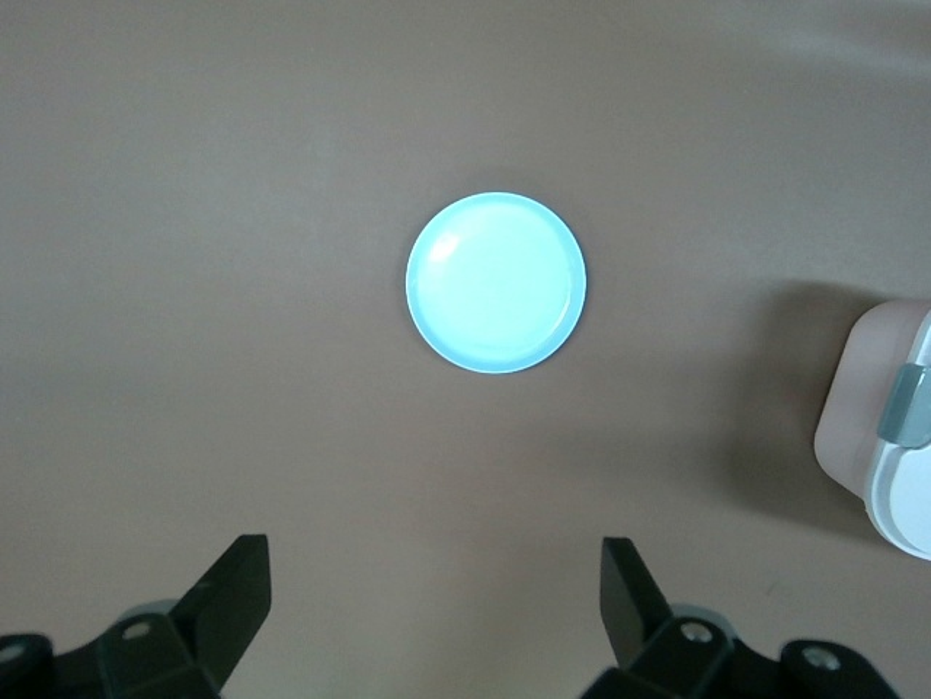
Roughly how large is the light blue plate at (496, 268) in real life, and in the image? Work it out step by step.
True size ~ 18.7 cm
Edge pixels: (496, 192), (496, 373)
Apparent size = 373 - 192 = 181 px
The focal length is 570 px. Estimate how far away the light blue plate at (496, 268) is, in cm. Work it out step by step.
Depth = focal length * true size / apparent size = 570 * 18.7 / 181 = 58.9 cm
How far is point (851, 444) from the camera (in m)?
0.53
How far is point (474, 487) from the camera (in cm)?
62.9
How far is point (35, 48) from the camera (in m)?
0.59
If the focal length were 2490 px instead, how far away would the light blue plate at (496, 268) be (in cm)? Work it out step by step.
Depth = focal length * true size / apparent size = 2490 * 18.7 / 181 = 257.3 cm
